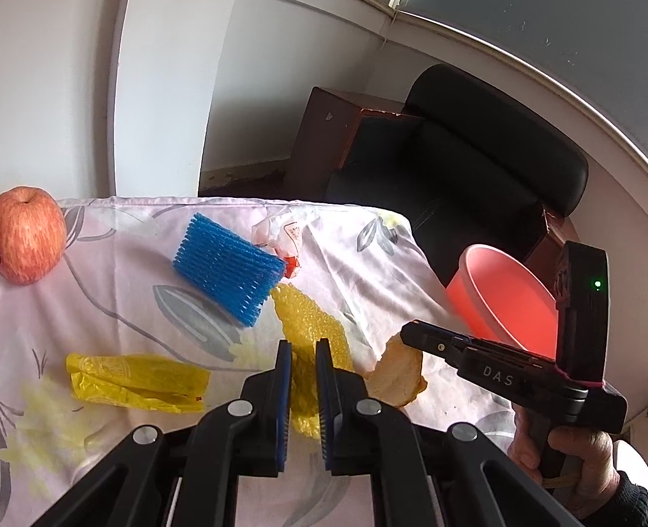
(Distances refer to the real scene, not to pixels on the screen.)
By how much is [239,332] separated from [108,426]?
12.4 cm

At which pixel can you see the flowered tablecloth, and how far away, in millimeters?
(116, 293), 208 millimeters

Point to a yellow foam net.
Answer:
(312,320)

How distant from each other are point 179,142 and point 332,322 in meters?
0.779

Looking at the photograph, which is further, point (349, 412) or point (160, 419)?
point (160, 419)

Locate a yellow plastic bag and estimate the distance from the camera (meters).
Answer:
(137, 383), 0.149 meters

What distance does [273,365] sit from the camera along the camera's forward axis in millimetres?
218

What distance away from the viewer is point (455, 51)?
3.424 ft

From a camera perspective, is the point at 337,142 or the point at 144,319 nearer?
the point at 144,319

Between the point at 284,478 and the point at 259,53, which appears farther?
the point at 259,53

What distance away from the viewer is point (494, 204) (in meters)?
0.966

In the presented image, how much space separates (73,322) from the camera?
17.4 cm

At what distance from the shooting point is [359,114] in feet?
2.404

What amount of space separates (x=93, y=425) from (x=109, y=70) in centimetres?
73.6

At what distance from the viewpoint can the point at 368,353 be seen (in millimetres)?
257

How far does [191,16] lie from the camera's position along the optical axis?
1.596 feet

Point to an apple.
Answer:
[25,235]

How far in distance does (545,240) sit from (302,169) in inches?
27.51

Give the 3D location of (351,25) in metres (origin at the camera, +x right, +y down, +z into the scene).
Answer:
(0.143, -1.056, 1.069)

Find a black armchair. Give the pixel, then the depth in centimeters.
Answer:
(471, 158), 100.0 centimeters

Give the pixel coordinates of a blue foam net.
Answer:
(227, 274)

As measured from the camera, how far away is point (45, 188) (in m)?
0.562

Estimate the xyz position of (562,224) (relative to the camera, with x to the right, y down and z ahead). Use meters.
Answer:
(0.738, -0.126, 0.740)
